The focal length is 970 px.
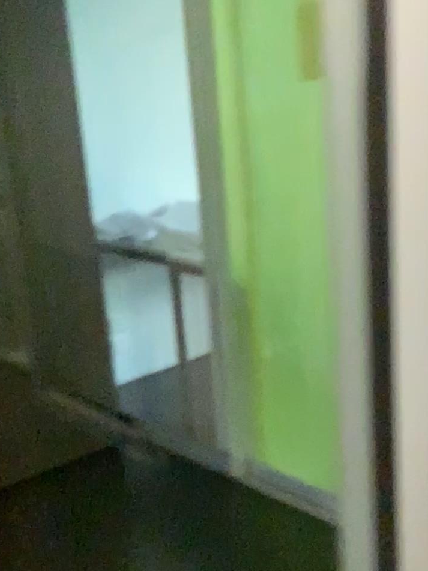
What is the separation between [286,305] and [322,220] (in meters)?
0.40

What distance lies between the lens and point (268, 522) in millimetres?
3115

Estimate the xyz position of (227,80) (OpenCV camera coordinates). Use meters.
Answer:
(0.04, -0.64, 3.06)

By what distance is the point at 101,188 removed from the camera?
430 centimetres

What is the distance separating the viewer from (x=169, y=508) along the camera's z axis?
128 inches

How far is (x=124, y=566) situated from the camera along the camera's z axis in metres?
2.92

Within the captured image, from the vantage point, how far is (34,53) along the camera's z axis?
10.9ft

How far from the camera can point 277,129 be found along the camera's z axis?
2.94 m

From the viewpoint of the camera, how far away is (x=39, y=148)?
3.37 meters

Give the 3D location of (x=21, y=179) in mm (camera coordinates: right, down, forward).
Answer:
(-661, -361, 3355)

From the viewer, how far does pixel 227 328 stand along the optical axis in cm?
336

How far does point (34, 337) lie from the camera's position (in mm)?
3478

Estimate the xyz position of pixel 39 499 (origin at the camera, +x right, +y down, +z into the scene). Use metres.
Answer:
(-0.62, 0.75, 3.38)
